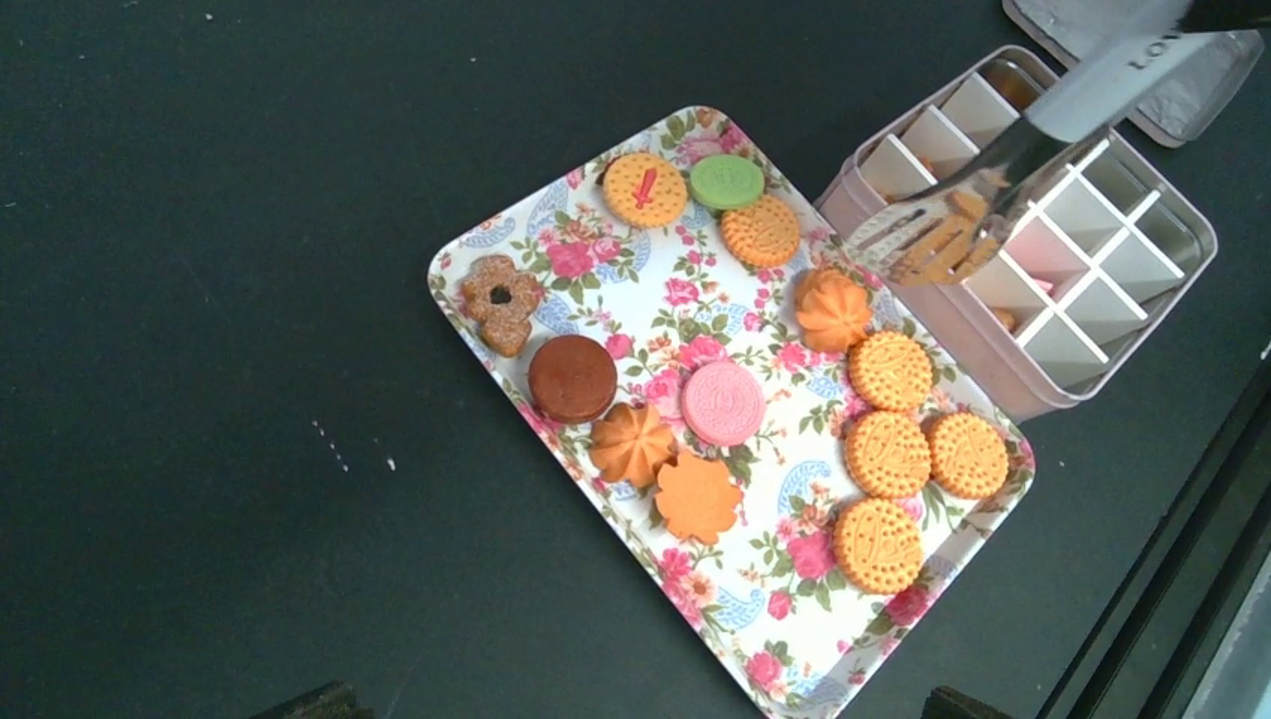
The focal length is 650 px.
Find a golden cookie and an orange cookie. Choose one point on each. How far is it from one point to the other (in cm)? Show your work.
Golden cookie: at (889, 453), depth: about 34.7 cm
Orange cookie: at (968, 448), depth: about 35.7 cm
Difference in the image plane: about 4.8 cm
Depth difference = 35.7 - 34.7 = 1.0 cm
Distance = sqrt(difference in the image plane^2 + depth difference^2) = sqrt(4.8^2 + 1.0^2) = 4.9 cm
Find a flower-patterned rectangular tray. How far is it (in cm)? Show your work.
Location: (651, 291)
Edge pixels: (566, 175), (922, 611)
Size in the image = sqrt((922 - 566)^2 + (611 - 175)^2) = 563 px
True size: about 29.6 cm
Distance from the camera = focal length * true size / size in the image = 650 * 29.6 / 563 = 34.2 cm
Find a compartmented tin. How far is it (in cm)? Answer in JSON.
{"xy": [1043, 322], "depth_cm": 35.2}
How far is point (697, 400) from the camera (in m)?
0.341
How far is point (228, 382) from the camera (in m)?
0.309
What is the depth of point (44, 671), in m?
0.259
